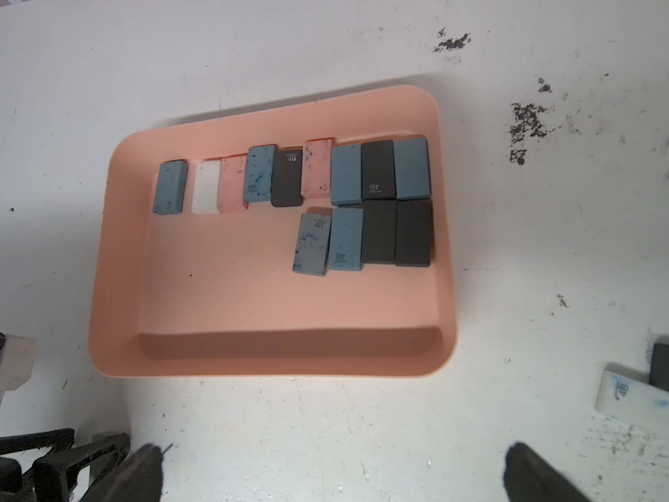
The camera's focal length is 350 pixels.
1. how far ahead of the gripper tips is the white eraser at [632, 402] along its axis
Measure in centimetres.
9.0
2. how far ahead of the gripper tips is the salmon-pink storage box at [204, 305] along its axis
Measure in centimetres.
18.3
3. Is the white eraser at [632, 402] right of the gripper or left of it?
right
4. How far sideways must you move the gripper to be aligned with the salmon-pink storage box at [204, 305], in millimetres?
110 to the left
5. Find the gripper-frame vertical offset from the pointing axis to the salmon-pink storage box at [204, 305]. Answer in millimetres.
70 down
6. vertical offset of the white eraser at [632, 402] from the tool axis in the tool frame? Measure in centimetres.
7.3 down
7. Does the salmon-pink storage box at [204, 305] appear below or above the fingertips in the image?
above
